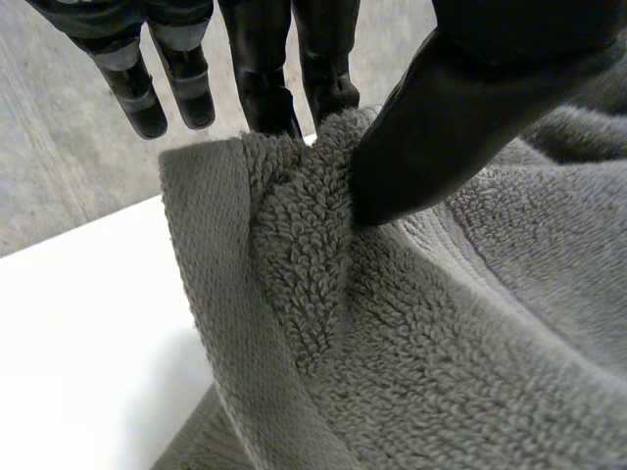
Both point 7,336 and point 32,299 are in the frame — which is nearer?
point 7,336

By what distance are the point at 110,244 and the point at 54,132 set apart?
18.3 cm

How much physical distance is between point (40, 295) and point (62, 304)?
45mm

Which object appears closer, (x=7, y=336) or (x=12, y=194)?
(x=7, y=336)

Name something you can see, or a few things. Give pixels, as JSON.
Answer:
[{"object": "towel", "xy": [431, 343]}]

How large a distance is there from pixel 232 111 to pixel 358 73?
13.41 inches

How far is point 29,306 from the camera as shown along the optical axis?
13.05 inches

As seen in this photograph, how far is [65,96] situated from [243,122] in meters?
0.27

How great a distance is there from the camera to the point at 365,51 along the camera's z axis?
0.85 meters

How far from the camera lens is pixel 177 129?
1.948 ft

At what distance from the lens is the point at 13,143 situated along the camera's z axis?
0.46 metres

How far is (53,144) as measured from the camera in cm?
48.7

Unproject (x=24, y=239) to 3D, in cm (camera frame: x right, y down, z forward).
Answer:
(-36.7, 0.1, 48.3)

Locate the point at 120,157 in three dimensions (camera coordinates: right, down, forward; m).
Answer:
(-0.276, -0.116, 0.545)

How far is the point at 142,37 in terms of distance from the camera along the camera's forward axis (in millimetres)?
538

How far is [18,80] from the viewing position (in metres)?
0.45

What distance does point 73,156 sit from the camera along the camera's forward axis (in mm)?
505

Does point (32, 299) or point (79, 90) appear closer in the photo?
point (32, 299)
